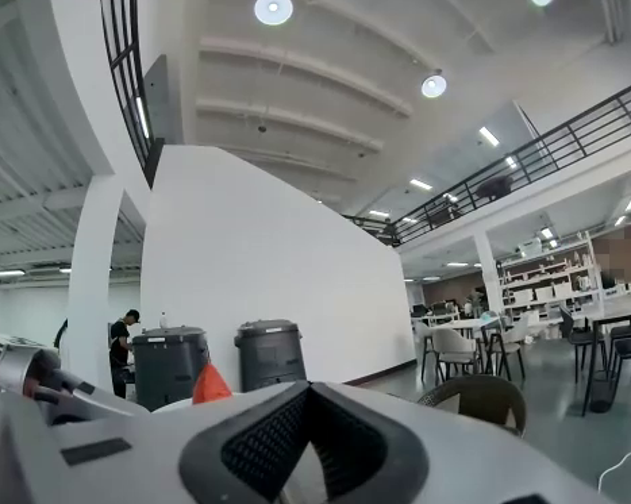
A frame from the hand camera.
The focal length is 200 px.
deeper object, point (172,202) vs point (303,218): point (303,218)
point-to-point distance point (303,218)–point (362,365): 2.23 m
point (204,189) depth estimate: 2.40 m
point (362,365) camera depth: 2.49 m
